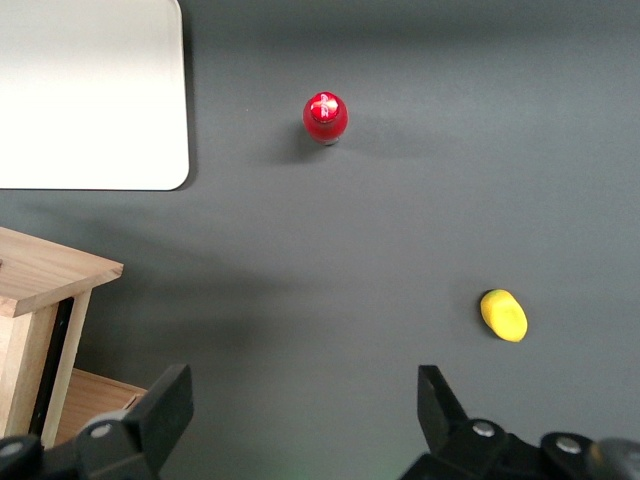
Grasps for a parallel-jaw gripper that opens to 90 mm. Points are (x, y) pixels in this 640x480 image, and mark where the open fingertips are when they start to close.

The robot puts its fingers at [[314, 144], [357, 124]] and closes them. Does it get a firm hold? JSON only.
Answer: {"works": false, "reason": "slips"}

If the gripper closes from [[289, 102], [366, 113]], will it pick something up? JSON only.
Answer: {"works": true}

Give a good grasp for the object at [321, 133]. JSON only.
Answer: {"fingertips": [[299, 112], [354, 119]]}

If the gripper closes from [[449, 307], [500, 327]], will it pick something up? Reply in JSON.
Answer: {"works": false, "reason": "finger_hits_object"}

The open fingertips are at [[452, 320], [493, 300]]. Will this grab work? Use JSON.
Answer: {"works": false, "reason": "finger_hits_object"}

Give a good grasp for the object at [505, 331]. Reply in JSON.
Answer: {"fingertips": [[478, 323], [520, 302]]}

